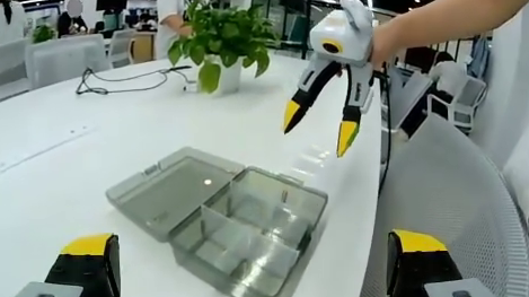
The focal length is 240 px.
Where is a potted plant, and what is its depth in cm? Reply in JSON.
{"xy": [229, 40], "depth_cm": 65.1}
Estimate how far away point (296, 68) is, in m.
1.40
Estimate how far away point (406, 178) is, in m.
0.32
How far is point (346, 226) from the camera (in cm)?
28.3
